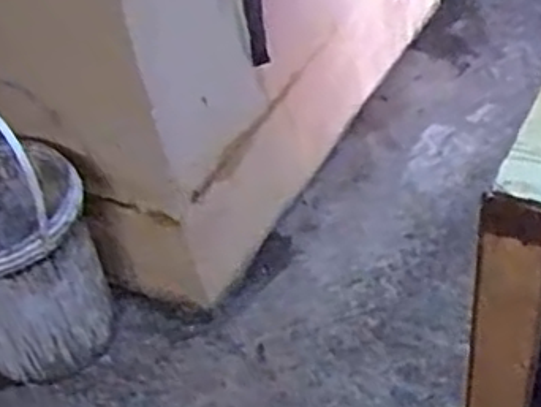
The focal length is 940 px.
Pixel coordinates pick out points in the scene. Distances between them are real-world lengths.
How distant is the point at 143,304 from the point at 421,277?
58.7 cm

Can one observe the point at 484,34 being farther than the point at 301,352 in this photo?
Yes

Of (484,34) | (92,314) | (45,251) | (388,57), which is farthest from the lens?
(484,34)

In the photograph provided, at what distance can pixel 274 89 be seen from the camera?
2011 mm

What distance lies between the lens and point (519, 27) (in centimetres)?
251.0

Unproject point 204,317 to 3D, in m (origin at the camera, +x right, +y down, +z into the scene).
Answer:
(-0.137, 0.240, 1.978)

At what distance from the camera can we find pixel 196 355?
6.321 feet

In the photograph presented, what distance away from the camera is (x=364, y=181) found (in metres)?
2.111

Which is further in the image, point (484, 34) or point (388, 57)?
point (484, 34)

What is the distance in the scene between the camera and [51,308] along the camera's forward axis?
5.818 feet

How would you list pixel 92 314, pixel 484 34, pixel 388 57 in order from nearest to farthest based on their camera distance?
pixel 92 314, pixel 388 57, pixel 484 34

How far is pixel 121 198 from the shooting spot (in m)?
1.865

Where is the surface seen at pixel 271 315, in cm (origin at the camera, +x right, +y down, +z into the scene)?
(0.2, 23.2, 193.7)

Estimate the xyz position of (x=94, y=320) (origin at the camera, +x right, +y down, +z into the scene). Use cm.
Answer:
(-34.7, 23.2, 187.5)

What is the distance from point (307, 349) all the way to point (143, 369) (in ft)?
1.083

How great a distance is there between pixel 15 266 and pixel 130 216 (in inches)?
12.24

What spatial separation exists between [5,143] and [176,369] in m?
0.540

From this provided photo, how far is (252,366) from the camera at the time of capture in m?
1.837

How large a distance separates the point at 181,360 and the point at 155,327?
114 millimetres

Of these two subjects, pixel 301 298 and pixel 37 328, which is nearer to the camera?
pixel 37 328

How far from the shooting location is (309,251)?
203.5 centimetres

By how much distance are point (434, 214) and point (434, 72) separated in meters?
0.660

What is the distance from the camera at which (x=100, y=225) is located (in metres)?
1.911
